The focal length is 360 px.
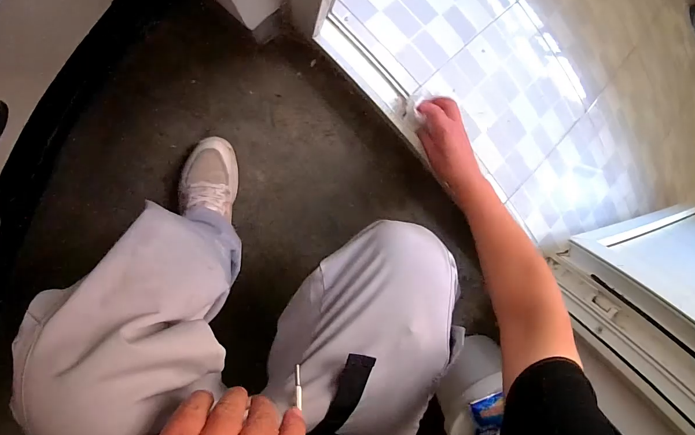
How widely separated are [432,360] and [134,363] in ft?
0.97

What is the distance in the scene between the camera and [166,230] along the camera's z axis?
1.033 feet

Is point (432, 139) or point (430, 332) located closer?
point (430, 332)

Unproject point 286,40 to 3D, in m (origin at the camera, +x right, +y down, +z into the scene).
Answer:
(-0.104, -0.297, 0.543)

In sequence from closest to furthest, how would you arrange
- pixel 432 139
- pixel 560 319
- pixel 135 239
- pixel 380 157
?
pixel 135 239
pixel 560 319
pixel 432 139
pixel 380 157

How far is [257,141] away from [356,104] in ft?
0.60

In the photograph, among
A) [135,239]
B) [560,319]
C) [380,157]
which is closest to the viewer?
[135,239]

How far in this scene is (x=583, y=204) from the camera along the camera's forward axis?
741 mm

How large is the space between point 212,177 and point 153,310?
36.2 cm

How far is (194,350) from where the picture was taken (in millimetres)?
241

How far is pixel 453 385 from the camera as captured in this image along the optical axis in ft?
2.16

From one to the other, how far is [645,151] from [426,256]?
0.87 m

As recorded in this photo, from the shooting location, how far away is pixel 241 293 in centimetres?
68.3

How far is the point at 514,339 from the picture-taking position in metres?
0.35

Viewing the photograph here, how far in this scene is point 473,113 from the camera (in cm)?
63.1

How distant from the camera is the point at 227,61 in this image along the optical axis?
539 millimetres

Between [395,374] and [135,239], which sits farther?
[395,374]

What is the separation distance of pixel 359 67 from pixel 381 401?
0.47m

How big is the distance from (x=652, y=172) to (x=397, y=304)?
974 millimetres

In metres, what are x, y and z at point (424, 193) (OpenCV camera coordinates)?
(0.146, -0.044, 0.666)

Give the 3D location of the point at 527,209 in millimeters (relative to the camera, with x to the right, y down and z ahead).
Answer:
(386, -17, 702)

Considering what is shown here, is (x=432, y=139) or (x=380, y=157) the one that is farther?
(x=380, y=157)

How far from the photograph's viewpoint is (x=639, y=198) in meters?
0.78
